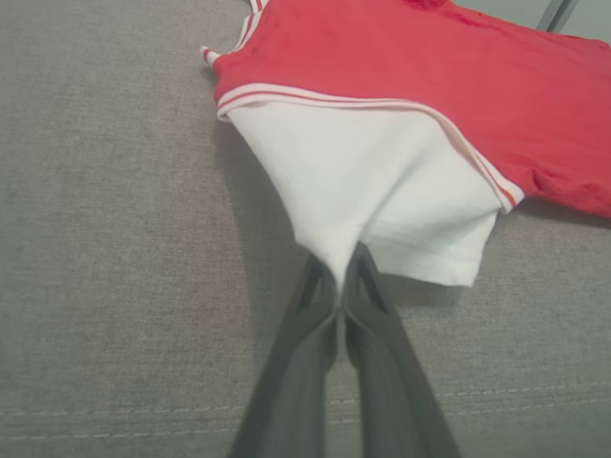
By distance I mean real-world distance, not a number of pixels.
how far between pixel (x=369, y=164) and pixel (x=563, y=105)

9.3 inches

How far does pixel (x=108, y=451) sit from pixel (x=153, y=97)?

6.5 inches

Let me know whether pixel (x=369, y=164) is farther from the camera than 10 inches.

no

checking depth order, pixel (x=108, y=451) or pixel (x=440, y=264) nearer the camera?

pixel (x=108, y=451)

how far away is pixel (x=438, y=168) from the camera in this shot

6.7 inches

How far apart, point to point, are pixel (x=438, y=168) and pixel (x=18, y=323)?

6.8 inches

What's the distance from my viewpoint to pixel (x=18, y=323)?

5.6 inches

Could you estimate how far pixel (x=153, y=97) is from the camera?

8.5 inches

